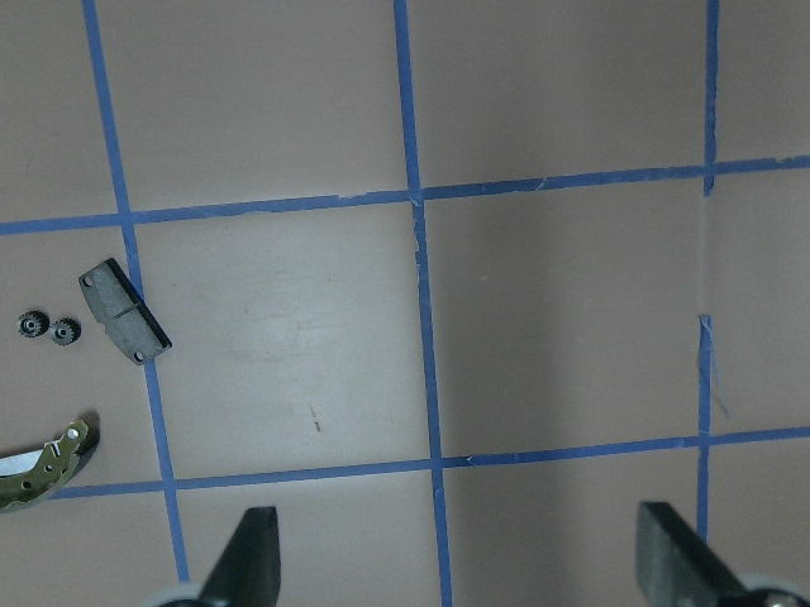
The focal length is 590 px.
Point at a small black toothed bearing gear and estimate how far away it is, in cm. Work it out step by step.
Pixel: (66, 329)
Edge pixels: (51, 338), (79, 324)
Apparent span = √((79 - 51)² + (338 - 324)²) = 31 px
Actual span ≈ 2.5 cm
Distance from the camera = focal length · actual span / apparent span = 590 · 2.5 / 31 = 47.6 cm
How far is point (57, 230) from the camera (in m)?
0.486
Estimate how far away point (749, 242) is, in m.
0.495
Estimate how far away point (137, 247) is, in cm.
48.9
